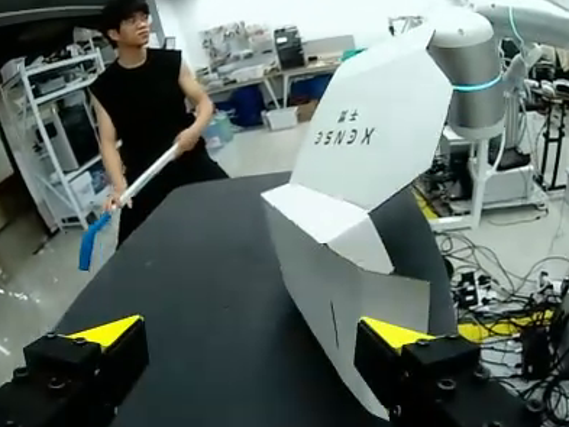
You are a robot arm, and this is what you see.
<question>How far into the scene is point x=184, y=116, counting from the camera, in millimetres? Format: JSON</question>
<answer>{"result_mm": 1240}</answer>
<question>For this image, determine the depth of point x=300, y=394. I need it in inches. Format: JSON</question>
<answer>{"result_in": 11.9}</answer>
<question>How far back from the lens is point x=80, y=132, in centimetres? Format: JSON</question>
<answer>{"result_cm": 266.0}</answer>
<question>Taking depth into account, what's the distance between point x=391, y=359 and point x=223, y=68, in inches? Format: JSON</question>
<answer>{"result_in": 201.7}</answer>
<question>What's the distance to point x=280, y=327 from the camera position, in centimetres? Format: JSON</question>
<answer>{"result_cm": 39.4}</answer>
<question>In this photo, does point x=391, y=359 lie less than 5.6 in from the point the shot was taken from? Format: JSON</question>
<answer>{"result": true}</answer>
